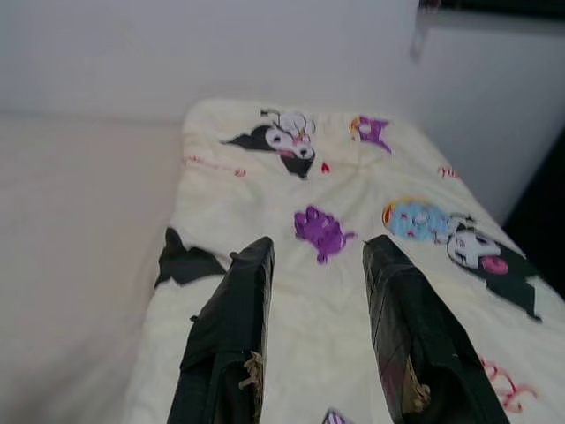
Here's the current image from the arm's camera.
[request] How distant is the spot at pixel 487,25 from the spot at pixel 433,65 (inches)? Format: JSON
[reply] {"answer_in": 5.6}
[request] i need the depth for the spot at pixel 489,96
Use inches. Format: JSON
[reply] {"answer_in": 36.0}
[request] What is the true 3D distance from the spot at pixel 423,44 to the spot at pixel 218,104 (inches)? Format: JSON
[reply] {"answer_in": 19.9}
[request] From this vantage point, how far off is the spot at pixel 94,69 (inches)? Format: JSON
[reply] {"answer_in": 32.9}
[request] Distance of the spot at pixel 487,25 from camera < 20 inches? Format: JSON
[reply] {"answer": false}
